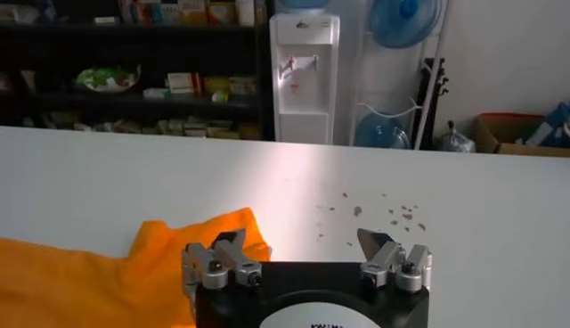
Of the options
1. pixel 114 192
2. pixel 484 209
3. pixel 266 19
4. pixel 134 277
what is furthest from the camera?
pixel 266 19

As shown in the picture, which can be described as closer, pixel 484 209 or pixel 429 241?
pixel 429 241

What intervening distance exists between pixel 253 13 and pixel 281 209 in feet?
4.06

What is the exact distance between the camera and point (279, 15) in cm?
124.2

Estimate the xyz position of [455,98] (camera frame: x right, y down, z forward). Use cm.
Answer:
(92.3, -37.9, 161.8)

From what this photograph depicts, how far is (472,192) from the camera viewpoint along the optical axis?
371mm

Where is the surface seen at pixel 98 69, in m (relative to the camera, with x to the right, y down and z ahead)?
(-1.079, -0.552, 1.660)

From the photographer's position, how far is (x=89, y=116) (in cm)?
202.6

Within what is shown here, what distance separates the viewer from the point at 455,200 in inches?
14.14

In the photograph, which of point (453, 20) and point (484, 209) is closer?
point (484, 209)

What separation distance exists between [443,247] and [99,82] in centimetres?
187.8

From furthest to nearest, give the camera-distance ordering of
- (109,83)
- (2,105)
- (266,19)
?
(2,105)
(109,83)
(266,19)

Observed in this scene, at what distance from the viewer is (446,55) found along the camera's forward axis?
1507 millimetres

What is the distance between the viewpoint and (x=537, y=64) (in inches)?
58.02

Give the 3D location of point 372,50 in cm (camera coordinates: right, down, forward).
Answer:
(43.7, -60.5, 152.3)

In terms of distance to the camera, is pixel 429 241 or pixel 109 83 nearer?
pixel 429 241

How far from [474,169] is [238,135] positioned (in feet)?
5.00

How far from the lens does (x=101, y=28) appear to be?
150.4 centimetres

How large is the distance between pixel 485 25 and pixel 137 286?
1.77 meters

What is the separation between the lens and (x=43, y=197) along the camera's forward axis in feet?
1.27

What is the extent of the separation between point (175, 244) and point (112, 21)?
176.5 cm

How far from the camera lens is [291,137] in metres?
1.50

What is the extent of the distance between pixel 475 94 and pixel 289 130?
1.03 metres
